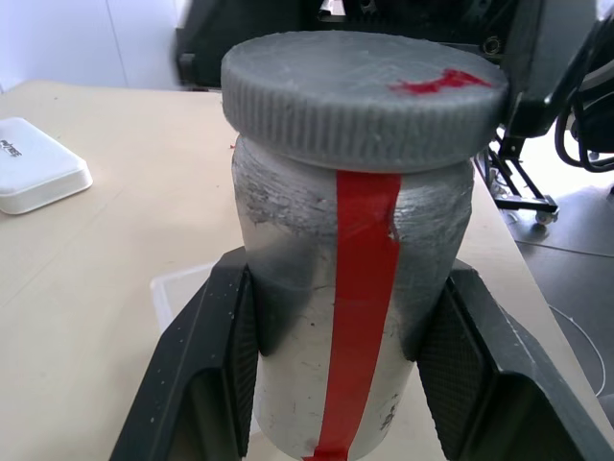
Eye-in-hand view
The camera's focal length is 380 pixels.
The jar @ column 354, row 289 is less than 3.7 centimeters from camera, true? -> no
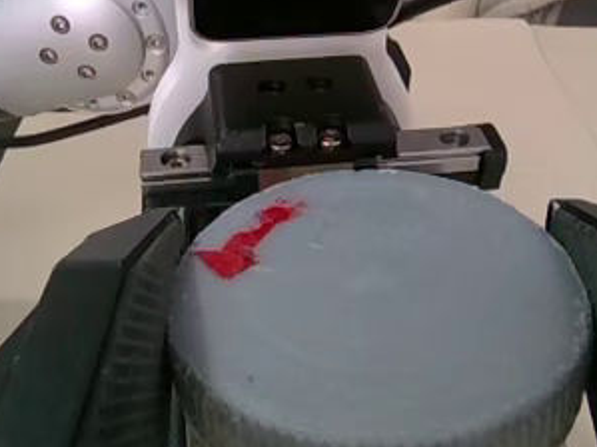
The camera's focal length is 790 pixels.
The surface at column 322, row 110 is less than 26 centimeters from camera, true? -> yes
